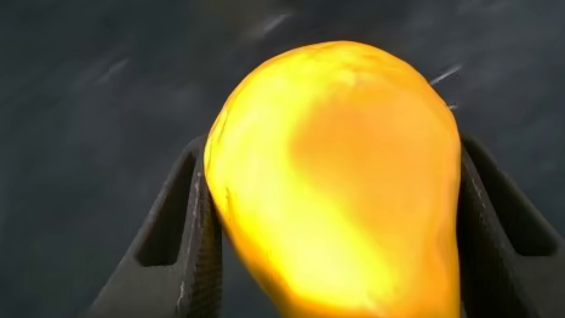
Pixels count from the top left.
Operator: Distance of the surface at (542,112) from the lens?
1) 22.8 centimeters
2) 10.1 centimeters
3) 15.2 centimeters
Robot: 1
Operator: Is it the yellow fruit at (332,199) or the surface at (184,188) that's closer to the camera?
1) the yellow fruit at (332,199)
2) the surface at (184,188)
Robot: 1
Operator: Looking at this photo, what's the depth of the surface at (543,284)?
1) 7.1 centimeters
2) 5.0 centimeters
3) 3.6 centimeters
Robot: 1
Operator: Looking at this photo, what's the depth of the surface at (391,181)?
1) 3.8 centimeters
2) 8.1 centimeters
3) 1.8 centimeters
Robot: 2
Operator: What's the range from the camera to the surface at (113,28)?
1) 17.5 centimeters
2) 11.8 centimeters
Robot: 1
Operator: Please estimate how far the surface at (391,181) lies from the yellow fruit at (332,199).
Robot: 1.3 centimeters
